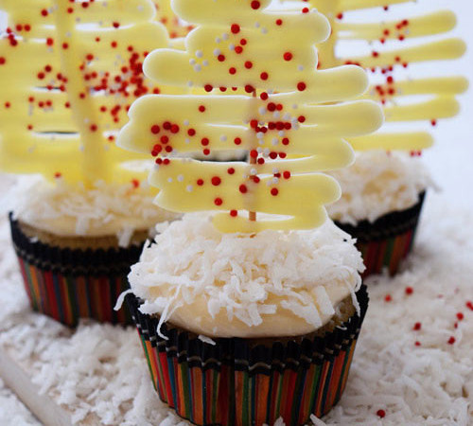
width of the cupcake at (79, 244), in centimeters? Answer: 5.8 centimeters
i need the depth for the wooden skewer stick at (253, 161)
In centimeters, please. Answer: 29.3 centimeters
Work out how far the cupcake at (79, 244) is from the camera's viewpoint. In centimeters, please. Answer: 34.3 centimeters
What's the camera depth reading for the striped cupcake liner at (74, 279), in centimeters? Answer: 34.8 centimeters
